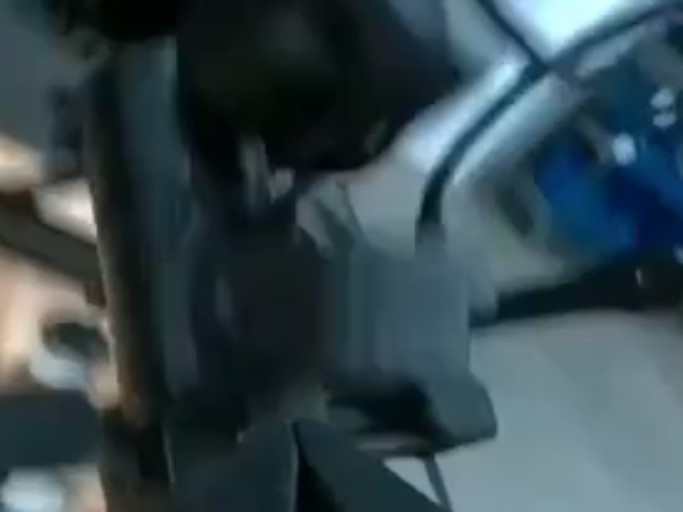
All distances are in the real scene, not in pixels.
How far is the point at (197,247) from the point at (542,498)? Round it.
Estimated: 113 inches.
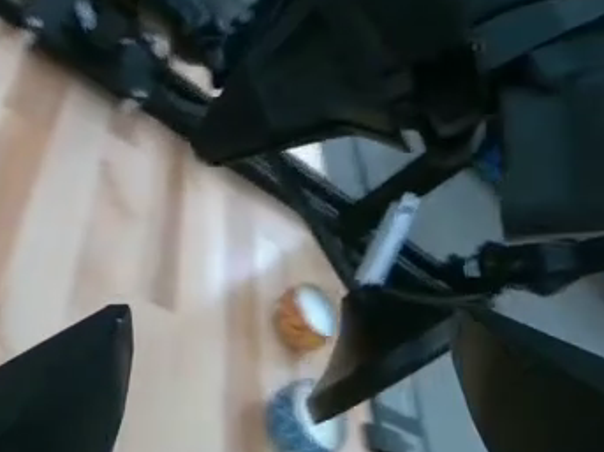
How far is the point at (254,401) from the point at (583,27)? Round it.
Estimated: 14 inches.
